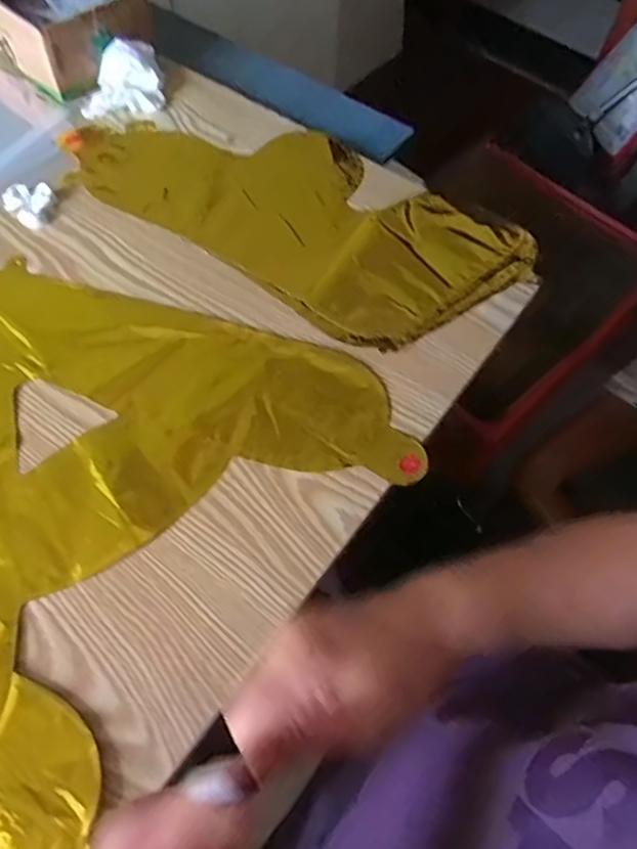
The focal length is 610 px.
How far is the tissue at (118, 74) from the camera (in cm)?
60.6
